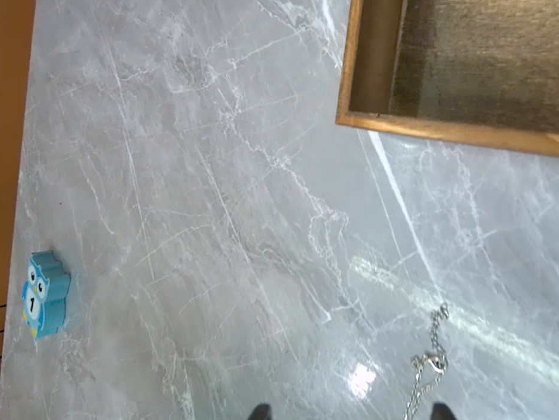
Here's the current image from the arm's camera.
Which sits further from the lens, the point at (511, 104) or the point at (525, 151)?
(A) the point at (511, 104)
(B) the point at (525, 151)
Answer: A
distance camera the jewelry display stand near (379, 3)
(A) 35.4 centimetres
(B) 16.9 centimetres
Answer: B
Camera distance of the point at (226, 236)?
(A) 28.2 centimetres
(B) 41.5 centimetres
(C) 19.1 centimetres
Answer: A
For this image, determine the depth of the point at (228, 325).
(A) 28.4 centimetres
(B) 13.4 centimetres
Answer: A
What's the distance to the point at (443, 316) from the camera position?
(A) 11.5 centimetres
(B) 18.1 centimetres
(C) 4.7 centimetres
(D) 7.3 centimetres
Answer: B
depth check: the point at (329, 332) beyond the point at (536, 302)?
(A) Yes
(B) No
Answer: A
